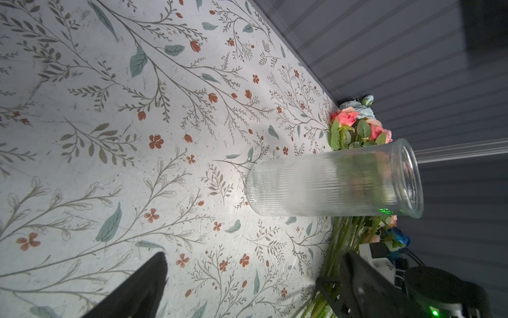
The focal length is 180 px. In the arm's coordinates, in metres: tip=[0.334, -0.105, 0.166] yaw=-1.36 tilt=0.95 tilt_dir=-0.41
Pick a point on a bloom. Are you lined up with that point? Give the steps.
Bloom: at (150, 215)
Going straight down, the gripper lands at: (170, 233)
Offset right in the image: about -0.022 m
Offset up in the image: about 0.019 m
Image right, in the arm's axes = (cos(yaw), sin(yaw)) = (cos(-1.36), sin(-1.36)) = (0.209, -0.978)
Image up, in the arm's axes = (-sin(yaw), cos(yaw)) = (0.978, 0.209)
Move = offset right * image right + offset up * image up = -0.022 * (0.209, -0.978) + 0.019 * (0.978, 0.209) = (0.014, 0.025) m
New position = tip + move = (0.334, -0.105) + (0.014, 0.025) = (0.348, -0.080) m
Length of the move = sqrt(0.014^2 + 0.025^2) = 0.029 m
Lined up (within 0.02 m)? 0.029 >= 0.02, so no
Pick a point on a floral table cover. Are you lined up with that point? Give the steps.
Floral table cover: at (154, 95)
Going straight down, the gripper lands at: (170, 233)
Offset right in the image: about -0.036 m
Offset up in the image: about 0.152 m
Image right, in the arm's axes = (cos(yaw), sin(yaw)) = (cos(-1.36), sin(-1.36)) = (0.209, -0.978)
Image up, in the arm's axes = (-sin(yaw), cos(yaw)) = (0.978, 0.209)
Move = offset right * image right + offset up * image up = -0.036 * (0.209, -0.978) + 0.152 * (0.978, 0.209) = (0.141, 0.067) m
New position = tip + move = (0.334, -0.105) + (0.141, 0.067) = (0.475, -0.038) m
Length of the move = sqrt(0.141^2 + 0.067^2) = 0.156 m
Lined up (within 0.02 m)? 0.156 >= 0.02, so no
